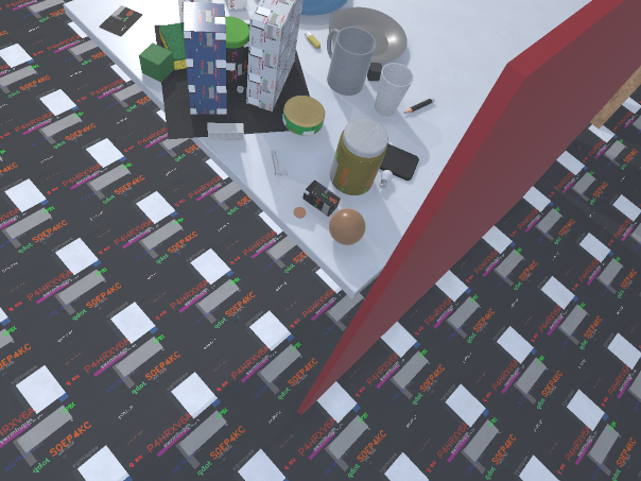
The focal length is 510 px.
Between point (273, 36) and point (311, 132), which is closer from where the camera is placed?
point (273, 36)

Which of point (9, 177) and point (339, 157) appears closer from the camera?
point (339, 157)

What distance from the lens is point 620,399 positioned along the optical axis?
1.897 m

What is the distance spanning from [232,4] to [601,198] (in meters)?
1.957

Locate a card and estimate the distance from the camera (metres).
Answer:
[120, 20], 1.130 metres

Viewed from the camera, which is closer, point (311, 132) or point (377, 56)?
point (311, 132)

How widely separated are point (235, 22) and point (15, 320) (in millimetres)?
1272

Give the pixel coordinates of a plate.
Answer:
(378, 26)

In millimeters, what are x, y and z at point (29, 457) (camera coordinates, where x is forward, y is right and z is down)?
(1515, -852, 633)

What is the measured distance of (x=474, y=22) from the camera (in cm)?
133.4

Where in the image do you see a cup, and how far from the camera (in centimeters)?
[391, 91], 104.8 centimeters

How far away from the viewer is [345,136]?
89.9 centimetres

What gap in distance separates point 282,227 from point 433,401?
111.0 centimetres

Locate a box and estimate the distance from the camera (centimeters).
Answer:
(273,44), 92.6 centimeters

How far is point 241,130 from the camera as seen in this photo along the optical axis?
1005mm

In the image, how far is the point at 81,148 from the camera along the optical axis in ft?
6.748

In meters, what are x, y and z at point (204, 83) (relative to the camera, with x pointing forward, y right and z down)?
(0.968, -0.219, -0.296)

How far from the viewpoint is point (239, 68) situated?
1057 millimetres

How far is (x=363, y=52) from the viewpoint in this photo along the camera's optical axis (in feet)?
3.656

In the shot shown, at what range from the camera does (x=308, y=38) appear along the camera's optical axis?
1189 millimetres

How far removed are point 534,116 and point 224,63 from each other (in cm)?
56.0
